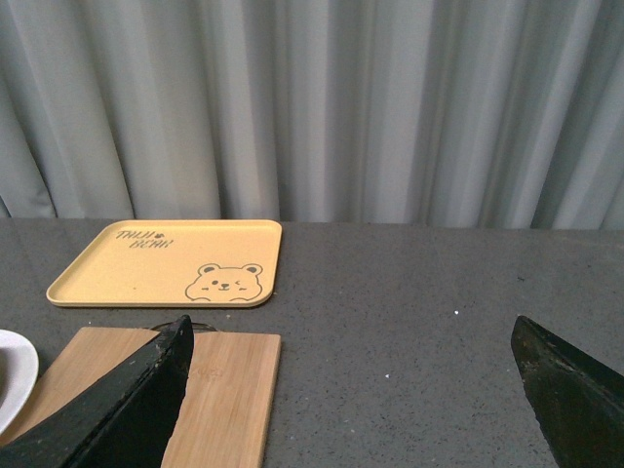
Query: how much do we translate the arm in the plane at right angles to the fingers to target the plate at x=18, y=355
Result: 31.8 centimeters left; 23.8 centimeters down.
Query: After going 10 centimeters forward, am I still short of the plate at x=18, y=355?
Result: Yes.
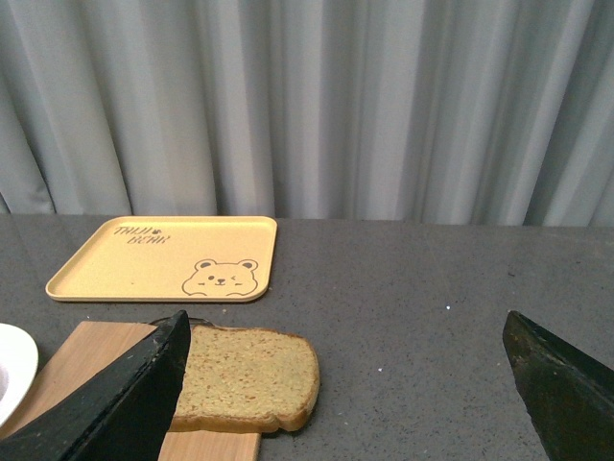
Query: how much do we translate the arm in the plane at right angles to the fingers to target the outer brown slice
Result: 6.2 centimeters left; 23.8 centimeters down.
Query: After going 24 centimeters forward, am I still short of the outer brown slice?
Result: No.
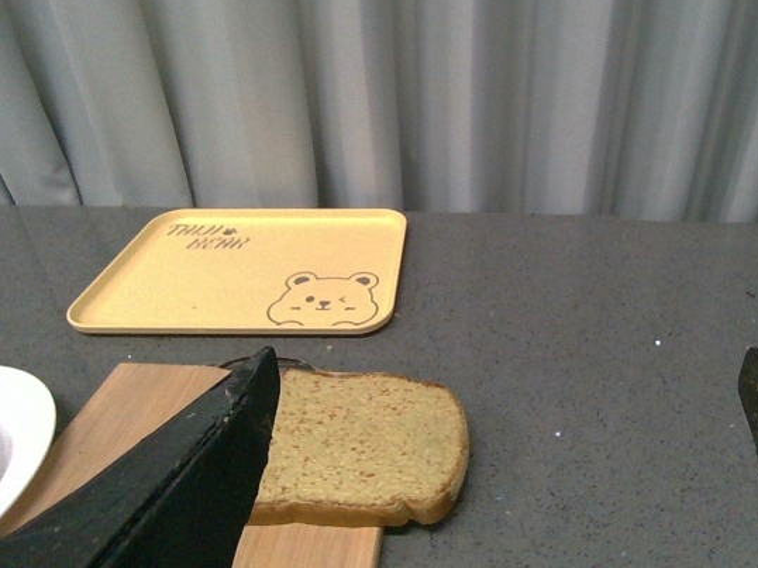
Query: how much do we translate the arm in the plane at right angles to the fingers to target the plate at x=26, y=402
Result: 31.7 centimeters left; 23.6 centimeters down.
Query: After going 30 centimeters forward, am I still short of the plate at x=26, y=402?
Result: No.
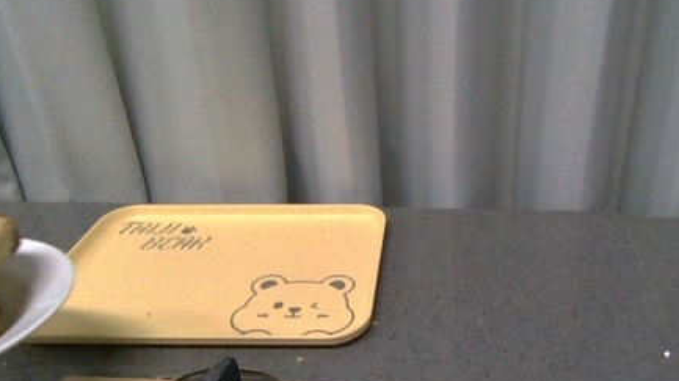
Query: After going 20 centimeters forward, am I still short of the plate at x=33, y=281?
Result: Yes.
